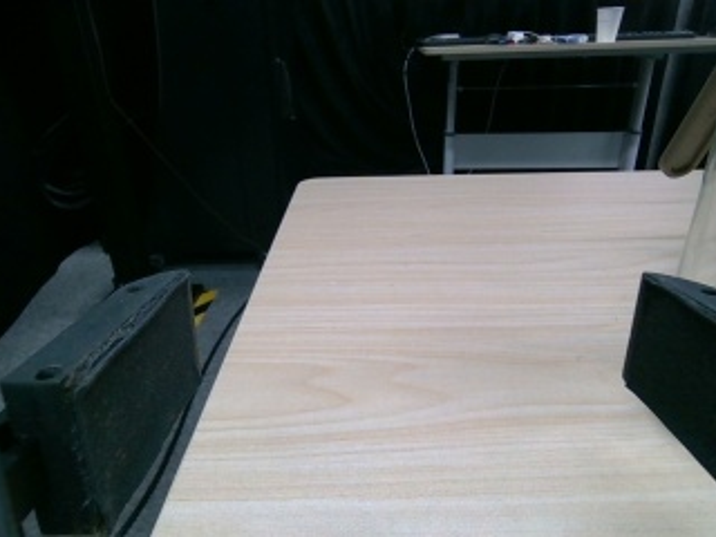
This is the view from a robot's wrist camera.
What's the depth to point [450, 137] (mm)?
1978 millimetres.
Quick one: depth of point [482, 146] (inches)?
79.0 inches.
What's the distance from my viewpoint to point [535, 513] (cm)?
15.0 centimetres.
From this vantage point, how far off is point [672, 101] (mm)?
2243 millimetres.
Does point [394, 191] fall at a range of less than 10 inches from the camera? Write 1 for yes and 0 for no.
0
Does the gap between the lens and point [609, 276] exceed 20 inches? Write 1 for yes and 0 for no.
0
